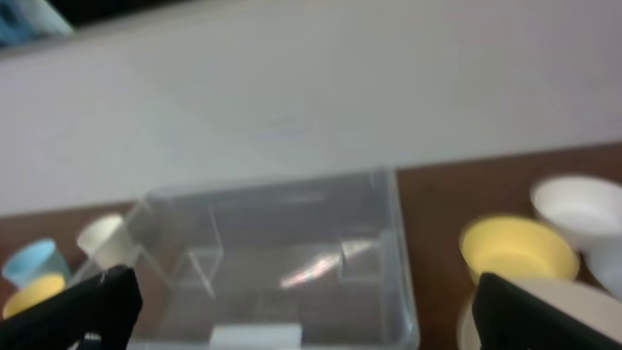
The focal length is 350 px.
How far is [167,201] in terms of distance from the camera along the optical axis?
0.533 meters

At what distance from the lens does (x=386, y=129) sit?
0.644 meters

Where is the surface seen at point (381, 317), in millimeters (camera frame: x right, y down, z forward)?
(87, 176, 439)

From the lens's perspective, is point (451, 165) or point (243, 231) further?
point (451, 165)

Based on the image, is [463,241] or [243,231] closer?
[463,241]

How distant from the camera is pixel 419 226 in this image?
558 millimetres

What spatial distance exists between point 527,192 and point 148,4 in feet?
2.342

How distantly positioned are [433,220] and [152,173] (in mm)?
581

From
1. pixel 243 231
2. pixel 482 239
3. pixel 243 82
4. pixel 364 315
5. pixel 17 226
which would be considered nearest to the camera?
pixel 364 315

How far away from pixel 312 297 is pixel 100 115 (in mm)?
556

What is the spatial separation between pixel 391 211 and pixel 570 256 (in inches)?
8.29

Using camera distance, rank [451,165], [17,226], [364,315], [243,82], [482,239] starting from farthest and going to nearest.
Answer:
1. [17,226]
2. [451,165]
3. [243,82]
4. [482,239]
5. [364,315]

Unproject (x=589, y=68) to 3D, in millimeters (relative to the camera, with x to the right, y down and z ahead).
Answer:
(440, -169, 559)

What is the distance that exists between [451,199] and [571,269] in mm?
213

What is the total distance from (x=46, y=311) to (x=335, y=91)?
1.897 feet

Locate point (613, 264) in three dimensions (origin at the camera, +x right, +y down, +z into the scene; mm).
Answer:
(359, 105, 424)

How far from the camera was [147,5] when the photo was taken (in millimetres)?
600

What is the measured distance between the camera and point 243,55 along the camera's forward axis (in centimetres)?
59.4

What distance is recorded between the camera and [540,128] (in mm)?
620

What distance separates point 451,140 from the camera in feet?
2.128

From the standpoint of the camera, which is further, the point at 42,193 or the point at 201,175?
the point at 42,193

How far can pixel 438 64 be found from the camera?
57.3 cm

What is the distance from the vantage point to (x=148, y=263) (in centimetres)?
50.4
